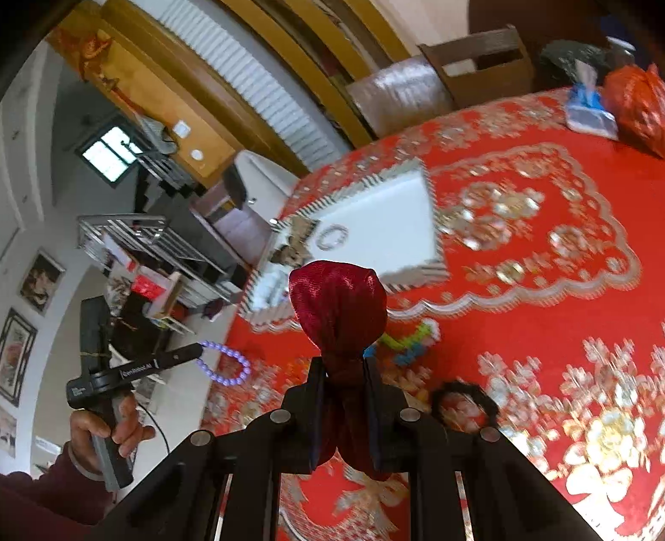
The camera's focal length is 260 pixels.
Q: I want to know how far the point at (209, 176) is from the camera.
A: Depth: 123.9 cm.
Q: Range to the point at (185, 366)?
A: The point at (185, 366) sits about 222.1 cm away.
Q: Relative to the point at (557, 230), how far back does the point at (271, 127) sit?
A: 88.3 cm farther.
